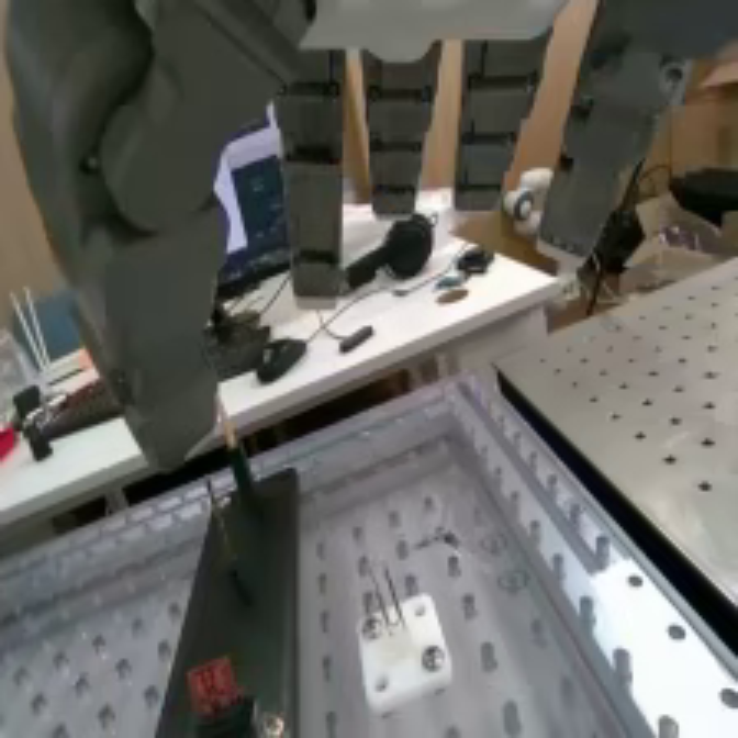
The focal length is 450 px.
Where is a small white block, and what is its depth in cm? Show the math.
Pixel: (393, 670)
Edge pixels: (362, 671), (444, 637)
Size in the image = sqrt((444 - 362)^2 + (671 - 637)^2) = 89 px
True size ≈ 4.0 cm
Distance = focal length * true size / size in the image = 450 * 4.0 / 89 = 20.2 cm
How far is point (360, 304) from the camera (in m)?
0.942
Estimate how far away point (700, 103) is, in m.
2.658
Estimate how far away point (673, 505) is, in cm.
24.1
